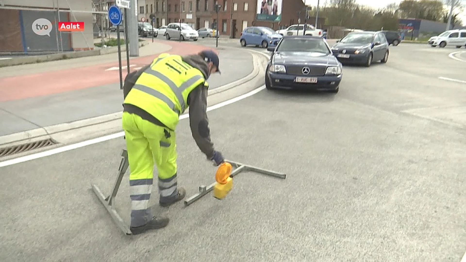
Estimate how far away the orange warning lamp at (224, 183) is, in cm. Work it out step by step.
Opposite edges: (226, 162), (221, 199)
Physical size ≈ 33.9 cm
Apparent size = √((226 - 221)² + (199 - 162)²) = 37 px
Focal length ≈ 360 px
Distance from the camera = focal length · physical size / apparent size = 360 · 33.9 / 37 = 329.8 cm
